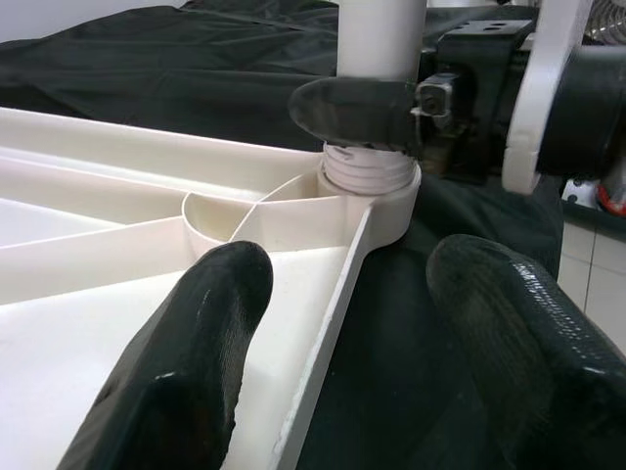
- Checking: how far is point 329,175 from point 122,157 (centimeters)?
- 13.6 cm
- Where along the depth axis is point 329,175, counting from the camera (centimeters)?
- 20.3 cm
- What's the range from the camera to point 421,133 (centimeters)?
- 14.6 cm
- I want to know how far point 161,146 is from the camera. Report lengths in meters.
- 0.234 m
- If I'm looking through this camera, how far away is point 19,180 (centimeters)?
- 23.9 cm
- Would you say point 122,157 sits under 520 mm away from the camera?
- Yes
